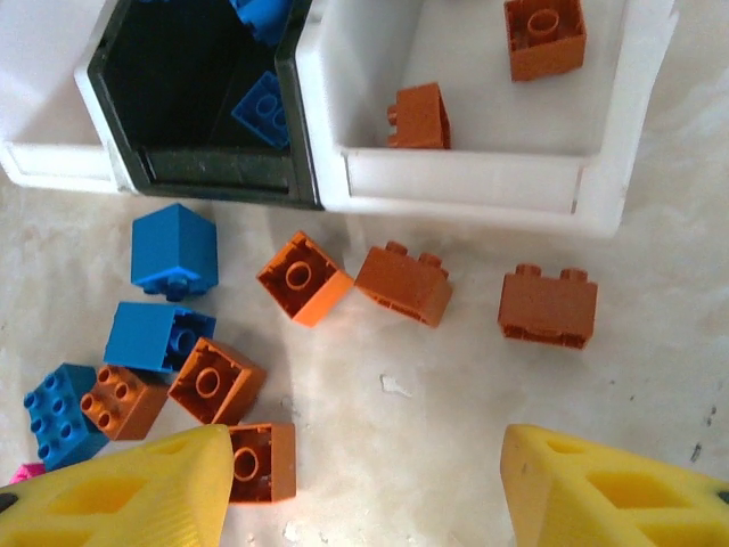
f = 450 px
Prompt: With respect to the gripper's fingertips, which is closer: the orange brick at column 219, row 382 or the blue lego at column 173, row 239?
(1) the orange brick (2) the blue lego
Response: 1

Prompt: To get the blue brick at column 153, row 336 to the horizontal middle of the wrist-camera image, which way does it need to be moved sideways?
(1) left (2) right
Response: 2

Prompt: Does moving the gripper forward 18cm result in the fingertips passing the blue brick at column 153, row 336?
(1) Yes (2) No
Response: 1

